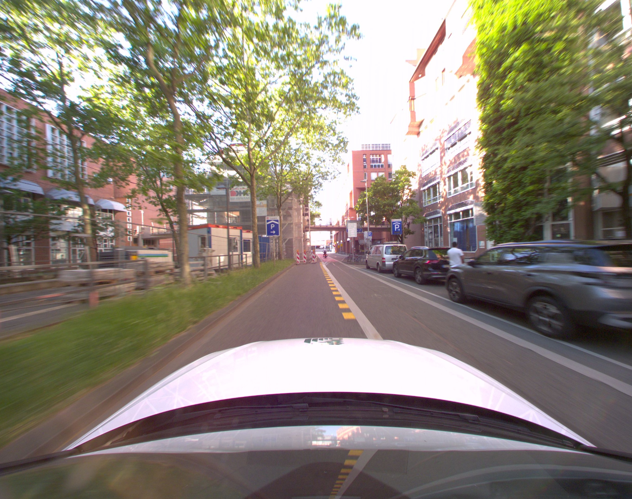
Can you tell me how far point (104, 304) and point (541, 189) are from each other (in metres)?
17.3

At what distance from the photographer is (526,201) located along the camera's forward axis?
1247cm

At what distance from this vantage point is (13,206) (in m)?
20.3

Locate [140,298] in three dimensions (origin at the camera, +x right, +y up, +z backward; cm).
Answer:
(-368, -102, -483)

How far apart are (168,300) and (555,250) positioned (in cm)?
729

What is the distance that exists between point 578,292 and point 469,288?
2.50 metres

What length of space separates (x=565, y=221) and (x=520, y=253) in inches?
381

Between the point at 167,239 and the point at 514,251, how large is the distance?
54951 millimetres

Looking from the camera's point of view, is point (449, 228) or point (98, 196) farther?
point (98, 196)

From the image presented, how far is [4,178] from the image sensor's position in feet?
64.6

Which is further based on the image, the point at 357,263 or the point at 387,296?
the point at 357,263

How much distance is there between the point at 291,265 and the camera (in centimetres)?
2291

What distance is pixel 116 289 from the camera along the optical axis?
5.63 m

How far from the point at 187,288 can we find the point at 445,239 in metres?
23.4

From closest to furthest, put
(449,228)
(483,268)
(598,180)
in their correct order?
(483,268), (598,180), (449,228)

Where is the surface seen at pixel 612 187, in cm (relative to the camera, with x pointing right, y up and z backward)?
(946, 194, -767)

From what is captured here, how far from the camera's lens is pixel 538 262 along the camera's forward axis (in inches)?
171

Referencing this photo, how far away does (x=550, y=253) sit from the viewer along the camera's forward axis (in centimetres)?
422

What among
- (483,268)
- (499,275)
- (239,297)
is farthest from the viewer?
(239,297)

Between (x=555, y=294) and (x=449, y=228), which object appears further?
(x=449, y=228)

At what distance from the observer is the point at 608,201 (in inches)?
377

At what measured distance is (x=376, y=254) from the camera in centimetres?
1635

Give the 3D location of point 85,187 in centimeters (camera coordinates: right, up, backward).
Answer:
(-1592, 408, -1600)
